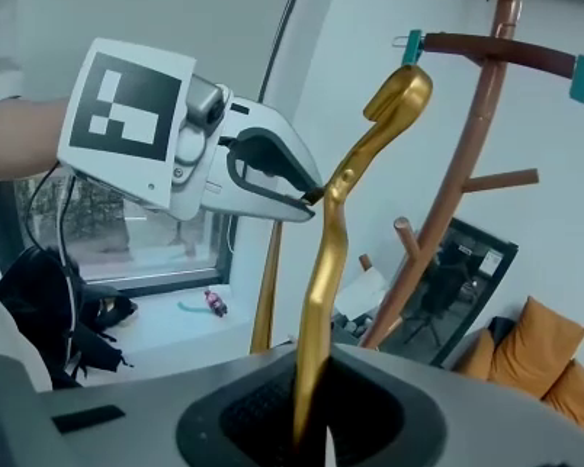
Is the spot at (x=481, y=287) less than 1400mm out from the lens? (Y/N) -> Y.
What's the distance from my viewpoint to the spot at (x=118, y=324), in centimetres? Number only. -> 70.7
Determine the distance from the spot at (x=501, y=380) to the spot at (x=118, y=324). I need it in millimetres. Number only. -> 1789
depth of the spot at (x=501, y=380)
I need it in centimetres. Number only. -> 69.1
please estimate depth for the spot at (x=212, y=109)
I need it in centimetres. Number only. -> 12.7
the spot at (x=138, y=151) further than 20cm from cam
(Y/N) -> N.
